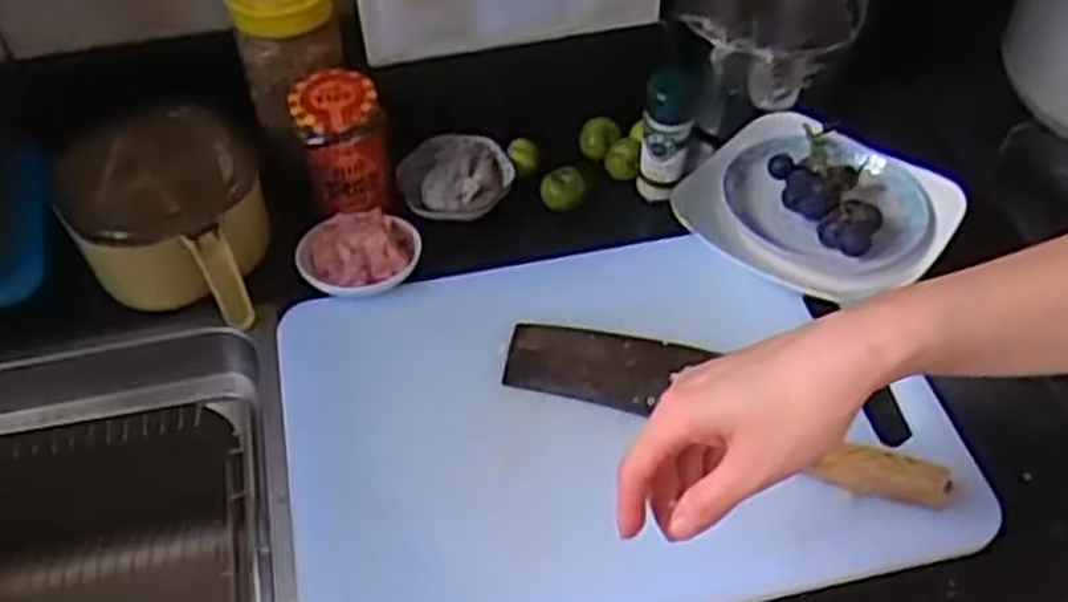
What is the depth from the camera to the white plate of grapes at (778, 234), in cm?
76.9
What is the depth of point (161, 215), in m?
0.72
